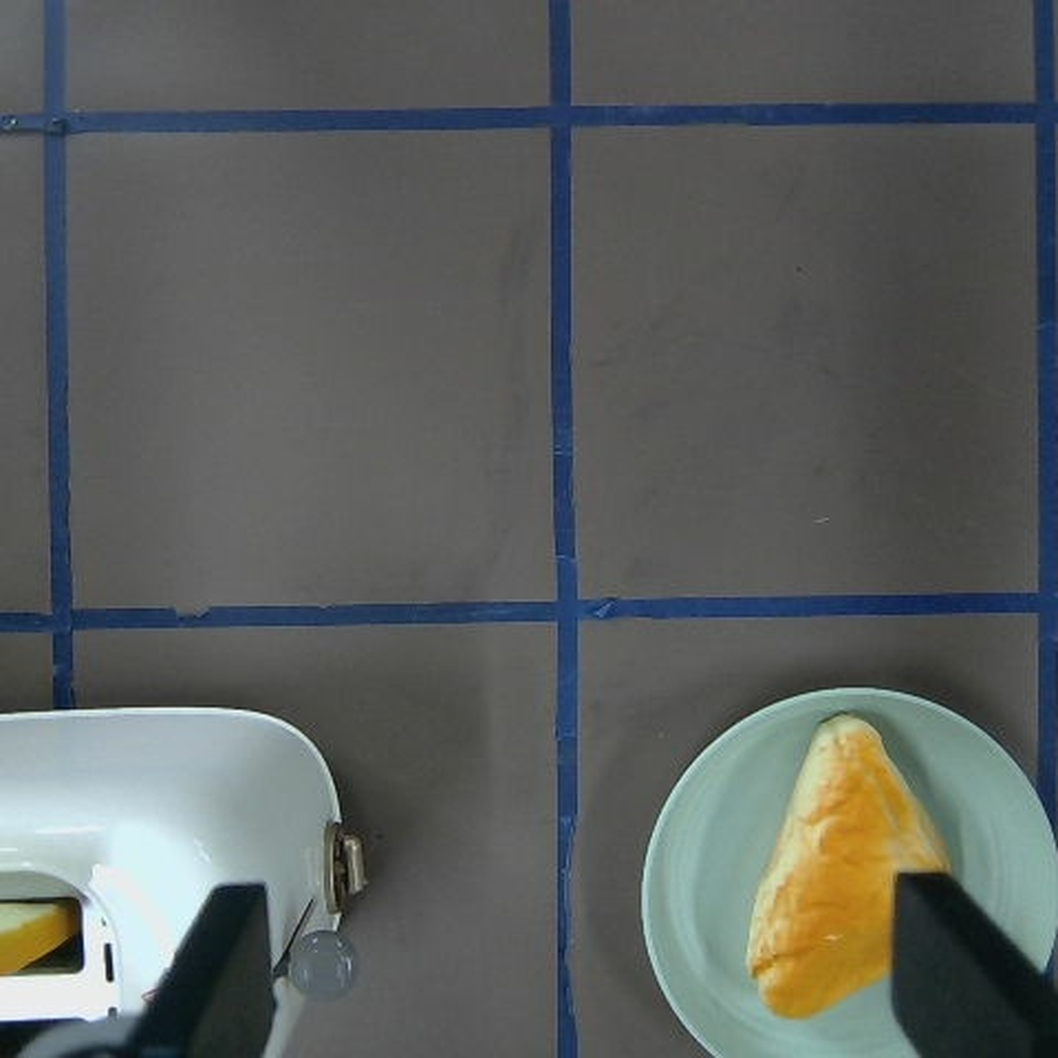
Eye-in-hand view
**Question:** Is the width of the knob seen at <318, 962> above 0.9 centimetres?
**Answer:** Yes

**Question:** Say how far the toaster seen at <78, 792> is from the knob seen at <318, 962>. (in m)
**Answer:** Roughly 0.104 metres.

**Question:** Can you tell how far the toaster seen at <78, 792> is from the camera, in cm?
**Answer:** The depth is 36.0 centimetres.

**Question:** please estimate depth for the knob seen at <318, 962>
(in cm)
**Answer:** Approximately 35.7 centimetres.

